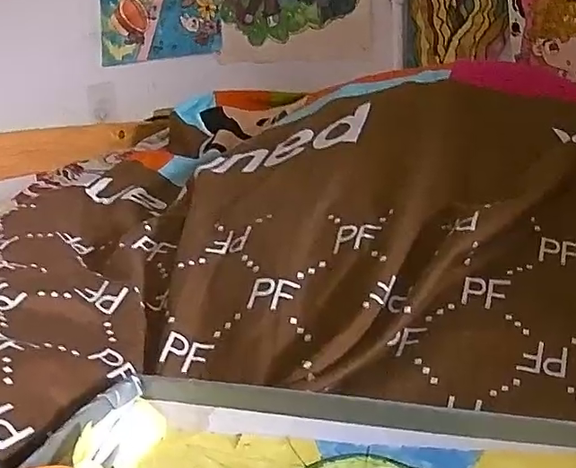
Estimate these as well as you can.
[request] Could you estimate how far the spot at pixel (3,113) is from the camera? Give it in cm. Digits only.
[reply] 131.3
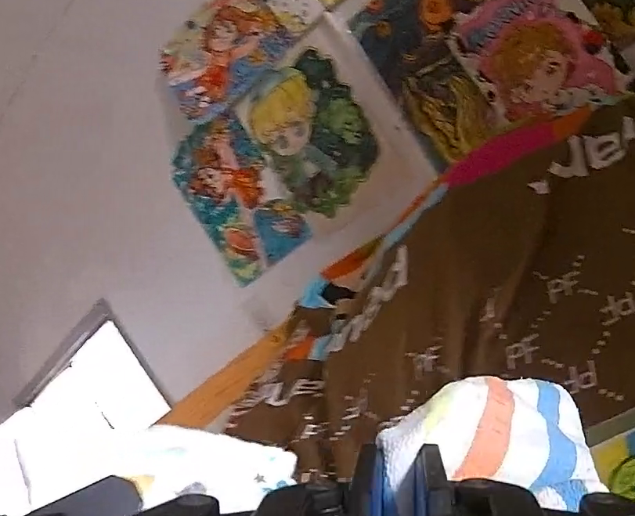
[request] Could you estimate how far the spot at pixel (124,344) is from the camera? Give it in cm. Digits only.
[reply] 169.5
